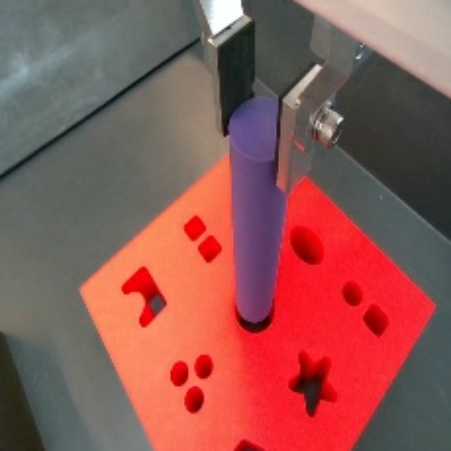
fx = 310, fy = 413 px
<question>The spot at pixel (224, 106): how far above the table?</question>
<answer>~0.208 metres</answer>
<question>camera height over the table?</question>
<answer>~0.307 metres</answer>
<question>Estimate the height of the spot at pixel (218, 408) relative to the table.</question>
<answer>~0.050 metres</answer>
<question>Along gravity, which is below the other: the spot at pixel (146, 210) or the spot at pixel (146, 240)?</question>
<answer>the spot at pixel (146, 210)</answer>
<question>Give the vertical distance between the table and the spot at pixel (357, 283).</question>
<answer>~0.049 metres</answer>
